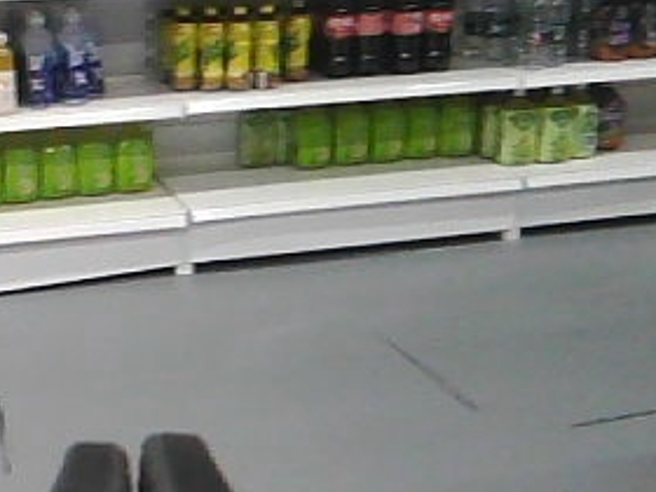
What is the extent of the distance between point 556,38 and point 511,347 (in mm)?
1063

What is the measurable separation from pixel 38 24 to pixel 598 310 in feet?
4.624

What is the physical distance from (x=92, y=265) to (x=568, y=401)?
3.648 ft

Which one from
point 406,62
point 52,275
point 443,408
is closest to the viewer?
point 443,408

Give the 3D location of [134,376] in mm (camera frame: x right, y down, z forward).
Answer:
(-380, 260, 2268)

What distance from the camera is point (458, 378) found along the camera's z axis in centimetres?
233.4

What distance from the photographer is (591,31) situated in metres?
3.231

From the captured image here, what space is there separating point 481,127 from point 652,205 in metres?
0.483

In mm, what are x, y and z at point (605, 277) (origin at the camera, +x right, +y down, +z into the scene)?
(639, 74, 2884)

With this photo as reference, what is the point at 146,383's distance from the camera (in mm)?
2247

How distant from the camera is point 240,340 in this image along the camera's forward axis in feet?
8.042

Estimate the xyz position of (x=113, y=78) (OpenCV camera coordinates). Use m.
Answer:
(-0.555, -0.439, 2.977)

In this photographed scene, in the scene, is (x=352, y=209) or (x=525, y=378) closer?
(x=525, y=378)

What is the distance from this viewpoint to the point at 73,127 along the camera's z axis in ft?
9.204

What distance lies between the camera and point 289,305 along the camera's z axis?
2648mm

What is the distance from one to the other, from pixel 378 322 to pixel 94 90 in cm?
87.2

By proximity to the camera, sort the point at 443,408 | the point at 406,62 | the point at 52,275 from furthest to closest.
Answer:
the point at 406,62 > the point at 52,275 > the point at 443,408

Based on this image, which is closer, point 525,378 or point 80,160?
point 525,378

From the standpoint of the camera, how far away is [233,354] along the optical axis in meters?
2.385

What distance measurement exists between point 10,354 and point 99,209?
56.3cm

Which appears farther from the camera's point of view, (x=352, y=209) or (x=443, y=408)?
(x=352, y=209)

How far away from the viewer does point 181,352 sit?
7.830ft

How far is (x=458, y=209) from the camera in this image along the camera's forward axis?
3.055 metres
